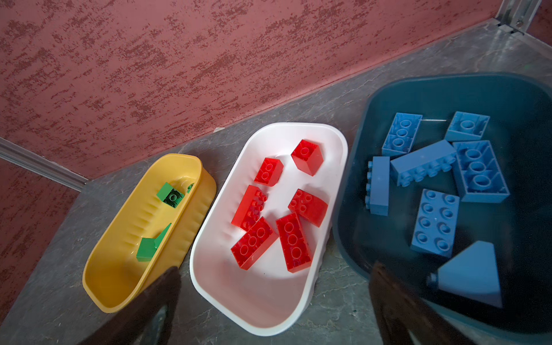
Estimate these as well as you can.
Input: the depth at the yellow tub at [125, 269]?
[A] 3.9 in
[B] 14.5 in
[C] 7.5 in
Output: B
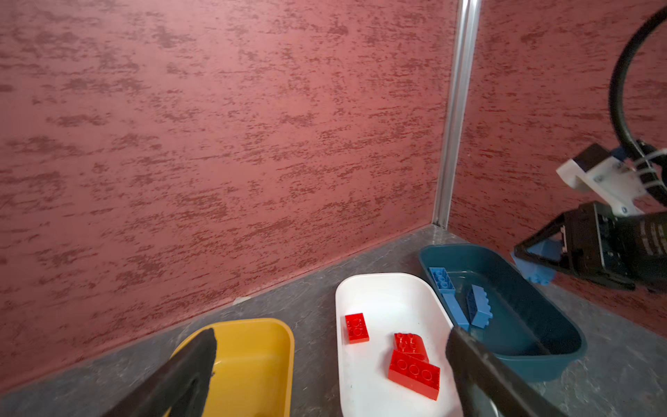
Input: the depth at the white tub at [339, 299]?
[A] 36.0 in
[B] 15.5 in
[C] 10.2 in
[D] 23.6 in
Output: B
